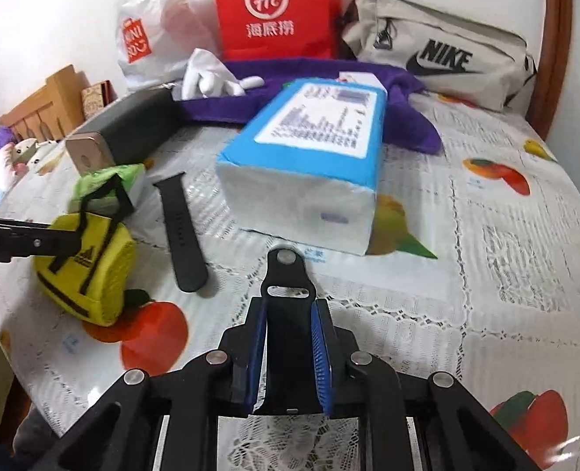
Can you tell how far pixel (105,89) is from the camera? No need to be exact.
Approx. 68 centimetres
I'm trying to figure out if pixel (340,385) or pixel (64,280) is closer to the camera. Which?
Pixel (340,385)
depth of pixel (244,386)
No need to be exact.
Approx. 7 centimetres
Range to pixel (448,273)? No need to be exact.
Approx. 15 centimetres
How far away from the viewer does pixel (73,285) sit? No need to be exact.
Approx. 14 centimetres
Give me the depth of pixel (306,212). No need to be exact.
Approx. 15 centimetres
